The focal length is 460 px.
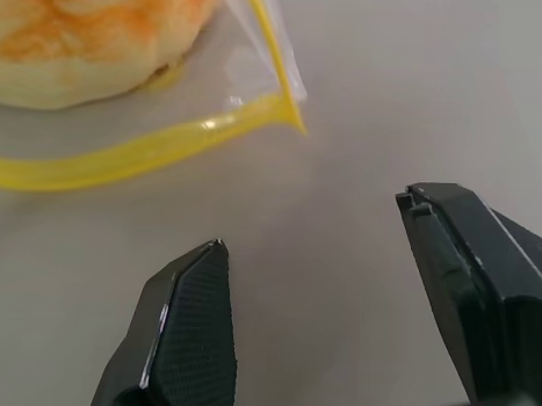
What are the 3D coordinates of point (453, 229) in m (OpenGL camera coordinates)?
(0.028, -0.004, -0.069)

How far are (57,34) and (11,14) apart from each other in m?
0.011

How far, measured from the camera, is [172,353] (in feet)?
0.227

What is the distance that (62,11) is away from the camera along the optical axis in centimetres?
11.0

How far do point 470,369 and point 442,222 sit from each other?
0.072ft

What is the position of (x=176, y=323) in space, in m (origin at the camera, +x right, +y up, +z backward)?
(-0.015, -0.019, -0.074)

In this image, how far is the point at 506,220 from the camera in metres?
0.069

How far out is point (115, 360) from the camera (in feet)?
0.226

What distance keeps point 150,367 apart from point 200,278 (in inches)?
0.95

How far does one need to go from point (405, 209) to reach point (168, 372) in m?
0.050

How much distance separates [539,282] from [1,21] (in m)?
0.124

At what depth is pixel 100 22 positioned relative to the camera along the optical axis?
4.49 inches

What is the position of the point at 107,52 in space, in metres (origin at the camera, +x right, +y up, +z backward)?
(-0.043, 0.040, -0.120)

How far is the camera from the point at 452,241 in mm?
69

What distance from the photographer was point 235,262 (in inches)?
4.07

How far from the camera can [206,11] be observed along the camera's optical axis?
0.431 ft

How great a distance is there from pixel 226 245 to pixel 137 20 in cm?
6.3

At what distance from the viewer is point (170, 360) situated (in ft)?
0.224
